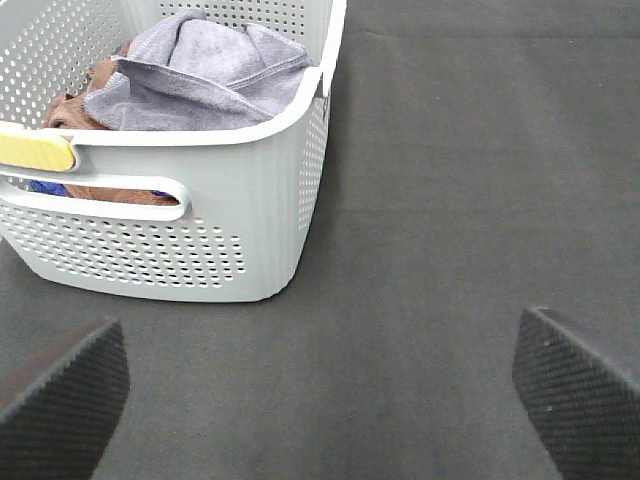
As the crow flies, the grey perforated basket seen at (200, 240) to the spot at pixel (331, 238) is 0.157 metres.
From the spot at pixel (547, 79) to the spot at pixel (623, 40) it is 0.158 metres.
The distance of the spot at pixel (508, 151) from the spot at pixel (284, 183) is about 0.320 metres.
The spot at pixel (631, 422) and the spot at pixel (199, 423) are 0.321 metres apart.
